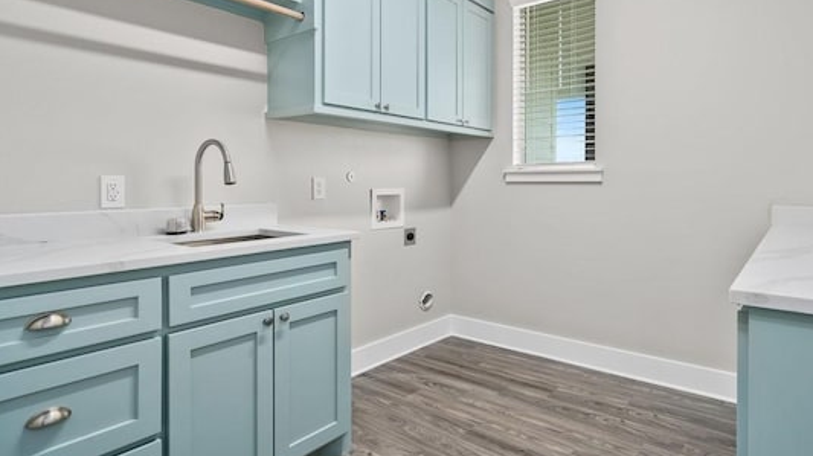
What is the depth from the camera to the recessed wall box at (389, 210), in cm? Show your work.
Opposite edges: (386, 188), (386, 227)
Physical size across the view ≈ 24.3 cm
Size in pixels = 227 − 188 = 39 px
Focal length ≈ 480 px
Distance from the camera = focal length × physical size ÷ size in pixels = 480 × 24.3 ÷ 39 = 299.1 cm
